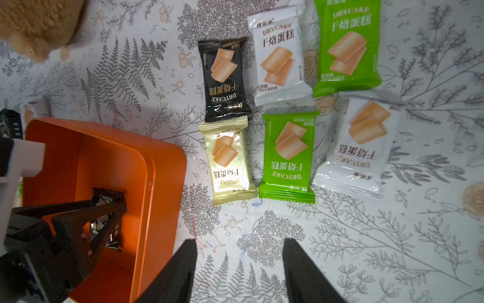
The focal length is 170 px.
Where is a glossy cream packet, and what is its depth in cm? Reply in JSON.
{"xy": [227, 160], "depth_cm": 17.6}
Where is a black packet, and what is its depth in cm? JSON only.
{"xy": [227, 105], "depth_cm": 17.4}
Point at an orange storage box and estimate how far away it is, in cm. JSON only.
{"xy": [96, 155], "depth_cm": 24.7}
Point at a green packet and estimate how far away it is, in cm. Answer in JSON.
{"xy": [348, 18], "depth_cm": 14.1}
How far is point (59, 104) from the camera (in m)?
0.267
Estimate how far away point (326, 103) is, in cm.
16.3
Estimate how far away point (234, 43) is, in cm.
17.0
